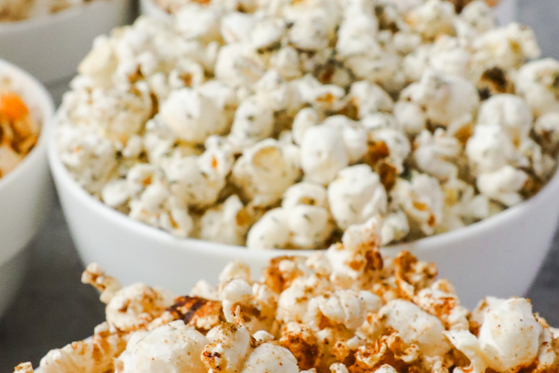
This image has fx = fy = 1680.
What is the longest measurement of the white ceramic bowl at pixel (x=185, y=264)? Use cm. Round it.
Taking its longest dimension, the white ceramic bowl at pixel (x=185, y=264) measures about 15 centimeters.
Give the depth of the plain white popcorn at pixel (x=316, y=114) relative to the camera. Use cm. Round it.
The plain white popcorn at pixel (x=316, y=114) appears at a camera distance of 51 centimeters.
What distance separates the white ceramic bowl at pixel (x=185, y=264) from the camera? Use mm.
In camera coordinates, the white ceramic bowl at pixel (x=185, y=264) has a depth of 504 millimeters.
